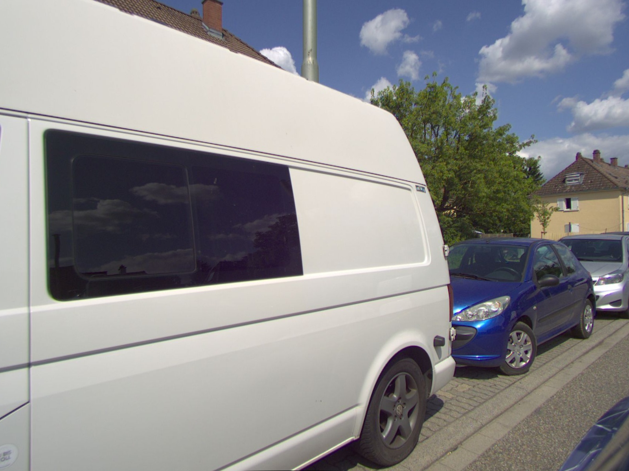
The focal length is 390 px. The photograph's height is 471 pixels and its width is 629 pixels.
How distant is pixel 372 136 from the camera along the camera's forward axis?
274cm

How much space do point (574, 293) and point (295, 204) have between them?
495 centimetres

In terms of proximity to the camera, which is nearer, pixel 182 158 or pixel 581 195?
pixel 182 158

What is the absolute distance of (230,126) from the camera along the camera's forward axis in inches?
69.3

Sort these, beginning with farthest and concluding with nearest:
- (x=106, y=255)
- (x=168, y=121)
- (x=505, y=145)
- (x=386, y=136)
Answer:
(x=505, y=145)
(x=386, y=136)
(x=168, y=121)
(x=106, y=255)

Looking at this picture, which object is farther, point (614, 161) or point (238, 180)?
point (614, 161)

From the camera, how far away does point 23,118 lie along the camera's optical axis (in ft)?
4.23

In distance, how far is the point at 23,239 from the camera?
1197 millimetres

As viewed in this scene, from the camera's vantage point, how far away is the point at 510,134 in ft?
75.8

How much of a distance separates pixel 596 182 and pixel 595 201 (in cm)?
199

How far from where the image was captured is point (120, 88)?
1533 millimetres

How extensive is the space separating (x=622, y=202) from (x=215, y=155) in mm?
51482

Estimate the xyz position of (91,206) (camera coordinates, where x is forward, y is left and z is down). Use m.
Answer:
(1.39, 0.83, -0.10)

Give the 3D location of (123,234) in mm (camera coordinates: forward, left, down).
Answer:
(1523, 767, -2)

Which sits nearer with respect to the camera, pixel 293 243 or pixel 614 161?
pixel 293 243

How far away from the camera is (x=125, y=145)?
1.53 meters

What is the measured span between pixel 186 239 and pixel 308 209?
677 millimetres

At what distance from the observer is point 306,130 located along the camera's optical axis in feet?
7.22

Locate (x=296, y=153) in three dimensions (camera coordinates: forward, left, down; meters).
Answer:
(2.04, 0.10, -0.41)

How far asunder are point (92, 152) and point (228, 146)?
58 centimetres

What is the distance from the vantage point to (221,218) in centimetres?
171

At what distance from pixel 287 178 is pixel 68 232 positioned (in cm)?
109

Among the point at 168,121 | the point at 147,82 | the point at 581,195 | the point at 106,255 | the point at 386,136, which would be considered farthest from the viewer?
the point at 581,195
